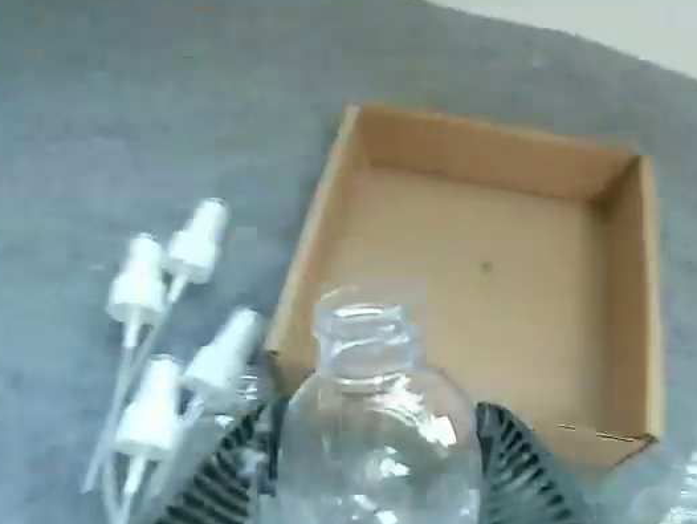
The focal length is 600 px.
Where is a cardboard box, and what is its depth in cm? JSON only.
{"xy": [524, 227], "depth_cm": 32.3}
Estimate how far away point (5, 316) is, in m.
0.282
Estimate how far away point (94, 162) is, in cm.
33.3
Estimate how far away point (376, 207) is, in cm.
32.6
